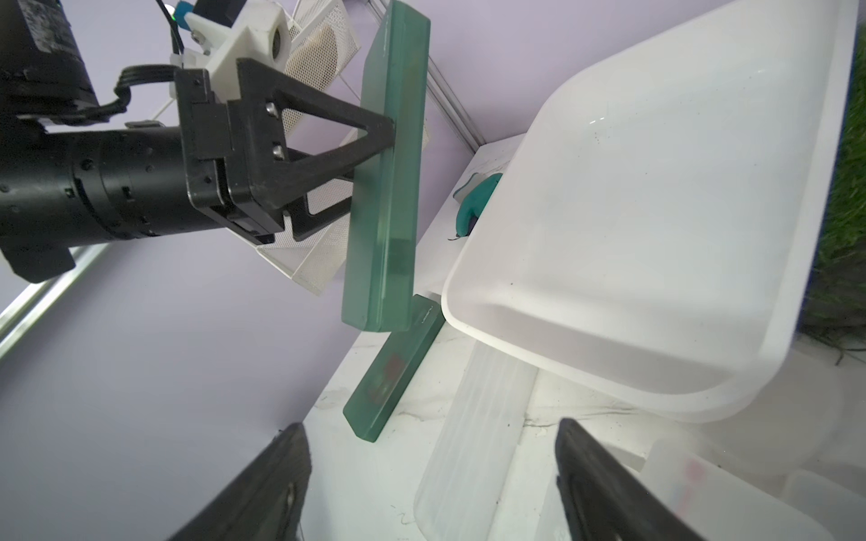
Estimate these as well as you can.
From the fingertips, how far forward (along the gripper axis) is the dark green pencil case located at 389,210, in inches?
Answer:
about 4.3 inches
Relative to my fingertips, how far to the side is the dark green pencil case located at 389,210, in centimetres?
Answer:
2.4 centimetres to the left
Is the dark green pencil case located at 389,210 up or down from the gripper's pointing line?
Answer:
up
